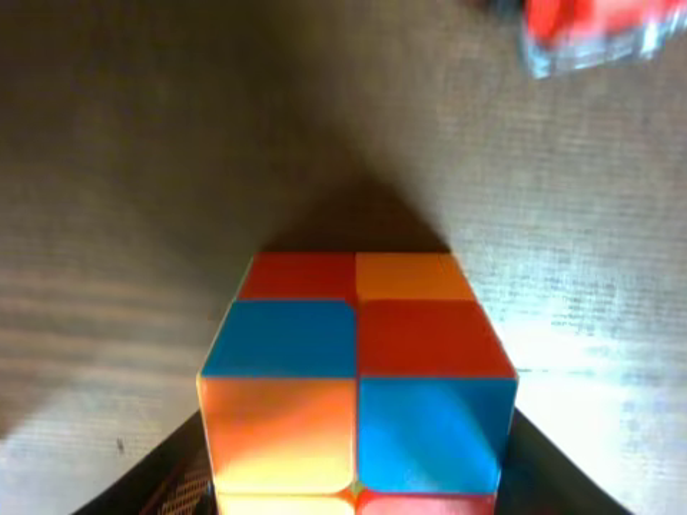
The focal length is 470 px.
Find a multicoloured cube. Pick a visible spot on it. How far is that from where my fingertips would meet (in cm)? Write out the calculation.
Where the fingertips would meet: at (339, 426), depth: about 9.5 cm
Multicoloured cube: at (359, 376), depth: about 7.1 cm
Forward = object depth - fingertip depth = 7.1 - 9.5 = -2.4 cm
Right of the fingertips: about 0.3 cm
Down from the fingertips: about -1.6 cm
Total distance = sqrt(forward^2 + right^2 + down^2) = sqrt((-2.4)^2 + 0.3^2 + (-1.6)^2) = 2.9 cm
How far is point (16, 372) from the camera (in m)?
0.133
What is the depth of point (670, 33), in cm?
9.6
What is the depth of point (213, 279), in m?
0.120
